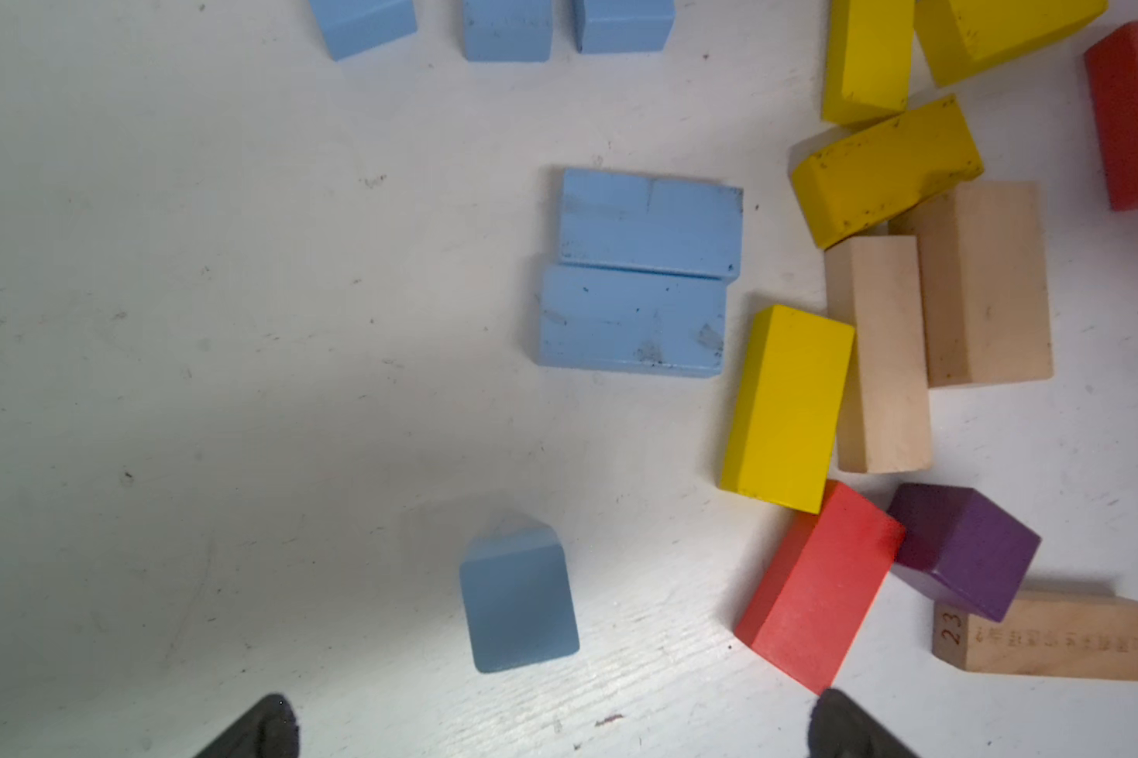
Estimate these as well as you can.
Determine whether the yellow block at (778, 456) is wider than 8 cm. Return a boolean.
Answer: false
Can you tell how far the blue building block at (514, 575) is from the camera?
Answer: 15 cm
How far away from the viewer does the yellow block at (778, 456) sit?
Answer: 17 cm
